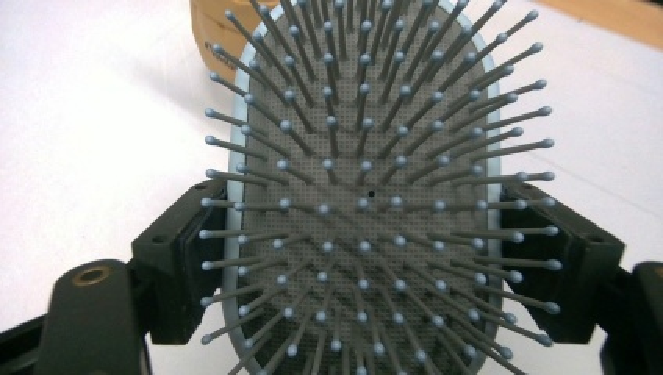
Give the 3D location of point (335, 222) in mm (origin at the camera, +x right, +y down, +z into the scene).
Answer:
(1, 9, 86)

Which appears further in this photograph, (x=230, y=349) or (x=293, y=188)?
(x=230, y=349)

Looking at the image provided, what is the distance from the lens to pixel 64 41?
250 millimetres

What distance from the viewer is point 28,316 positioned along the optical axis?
0.551 ft

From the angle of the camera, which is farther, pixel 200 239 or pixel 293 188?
pixel 293 188

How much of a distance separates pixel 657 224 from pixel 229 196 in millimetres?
248

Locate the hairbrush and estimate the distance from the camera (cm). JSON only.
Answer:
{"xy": [368, 194], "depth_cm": 8.6}

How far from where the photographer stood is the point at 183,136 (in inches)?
8.54

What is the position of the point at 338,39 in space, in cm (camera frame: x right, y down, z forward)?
(0.2, -3.8, 8.7)

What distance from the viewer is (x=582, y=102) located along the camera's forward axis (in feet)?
0.787

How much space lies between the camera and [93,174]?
203 millimetres

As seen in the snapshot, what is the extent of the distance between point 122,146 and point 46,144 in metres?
0.048

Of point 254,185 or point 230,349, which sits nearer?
point 254,185

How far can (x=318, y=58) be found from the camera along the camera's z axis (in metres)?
0.087

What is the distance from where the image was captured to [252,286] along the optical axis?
0.079m

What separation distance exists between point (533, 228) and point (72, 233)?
0.720 ft

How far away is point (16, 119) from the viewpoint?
219 mm

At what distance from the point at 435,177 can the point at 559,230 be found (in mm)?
28
